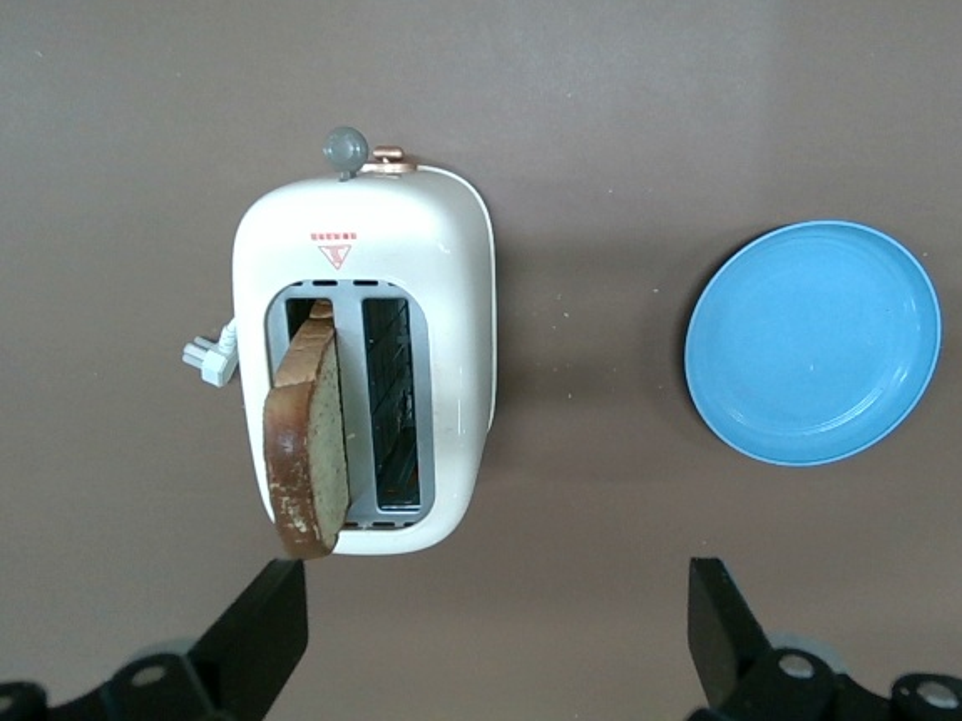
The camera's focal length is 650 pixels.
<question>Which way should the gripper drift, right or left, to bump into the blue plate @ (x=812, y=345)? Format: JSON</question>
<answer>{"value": "right"}</answer>
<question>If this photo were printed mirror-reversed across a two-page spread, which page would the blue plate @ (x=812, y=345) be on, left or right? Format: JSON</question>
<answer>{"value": "left"}</answer>
